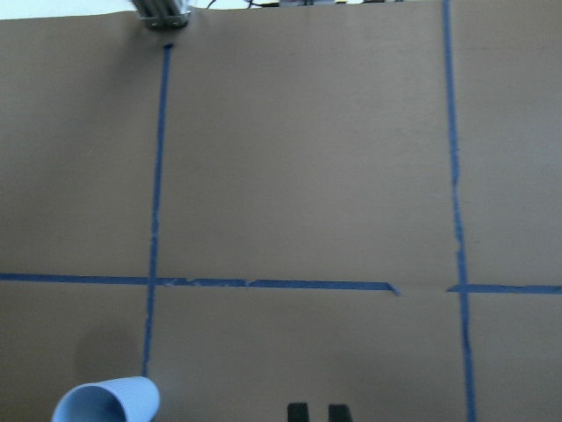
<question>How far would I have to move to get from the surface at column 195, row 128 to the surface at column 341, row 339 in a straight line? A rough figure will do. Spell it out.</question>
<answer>Thirteen inches</answer>
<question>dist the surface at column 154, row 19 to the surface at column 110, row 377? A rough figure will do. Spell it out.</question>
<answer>Nineteen inches</answer>
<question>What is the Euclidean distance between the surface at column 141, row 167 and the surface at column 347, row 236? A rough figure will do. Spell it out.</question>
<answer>Twelve inches</answer>
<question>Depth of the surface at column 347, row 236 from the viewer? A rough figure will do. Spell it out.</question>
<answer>Twenty inches</answer>
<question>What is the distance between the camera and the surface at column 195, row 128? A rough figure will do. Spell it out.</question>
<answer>Twenty-two inches</answer>
